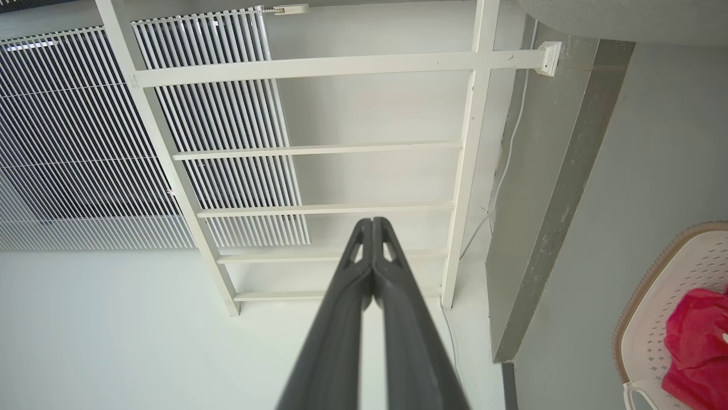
What's the depth to pixel <61, 211>?
A. 193cm
B. 110cm
Answer: B
What's the depth to pixel <592, 215>?
A. 62cm
B. 28cm
Answer: A
What's the depth to pixel <431, 284>?
A. 182cm
B. 311cm
C. 106cm
Answer: C
What's the depth to pixel <249, 189>?
A. 34cm
B. 90cm
C. 55cm
D. 147cm
Answer: B
What's the depth to pixel <486, 206>?
A. 105cm
B. 206cm
Answer: A
